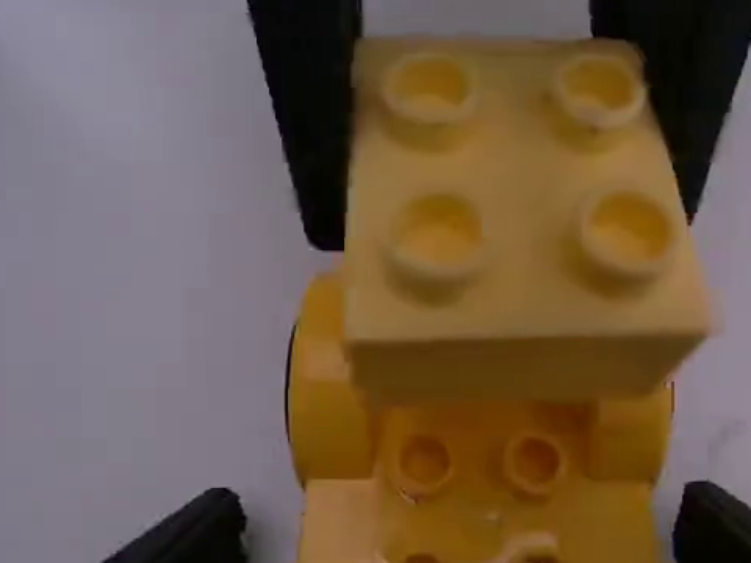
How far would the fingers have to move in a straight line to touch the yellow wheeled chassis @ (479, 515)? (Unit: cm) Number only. 1.3
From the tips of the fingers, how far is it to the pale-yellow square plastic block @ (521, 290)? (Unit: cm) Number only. 5.5
